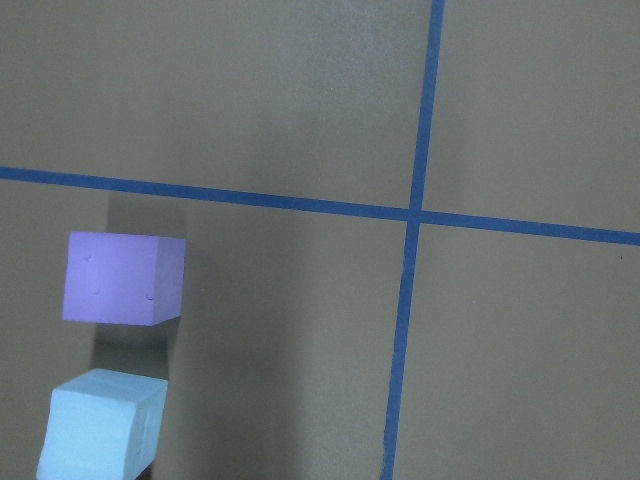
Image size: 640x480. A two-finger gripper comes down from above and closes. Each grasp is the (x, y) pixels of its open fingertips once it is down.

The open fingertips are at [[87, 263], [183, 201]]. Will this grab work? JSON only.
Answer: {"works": false, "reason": "finger_hits_object"}

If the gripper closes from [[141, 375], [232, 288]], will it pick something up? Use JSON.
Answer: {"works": false, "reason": "misses"}

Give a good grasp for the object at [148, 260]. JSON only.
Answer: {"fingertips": [[125, 327], [129, 223]]}

